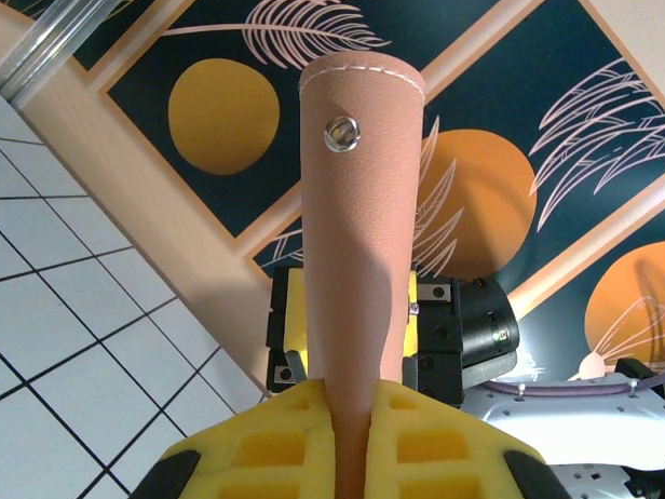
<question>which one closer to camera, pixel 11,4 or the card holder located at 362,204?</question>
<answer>The card holder located at 362,204 is nearer.</answer>
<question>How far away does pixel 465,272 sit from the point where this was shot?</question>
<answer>67.6 cm from the camera.</answer>
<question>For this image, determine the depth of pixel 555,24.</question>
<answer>61.4 cm.</answer>
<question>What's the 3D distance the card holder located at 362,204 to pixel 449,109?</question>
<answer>Estimated: 62.0 cm.</answer>
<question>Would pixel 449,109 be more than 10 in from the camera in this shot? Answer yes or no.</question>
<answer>yes</answer>
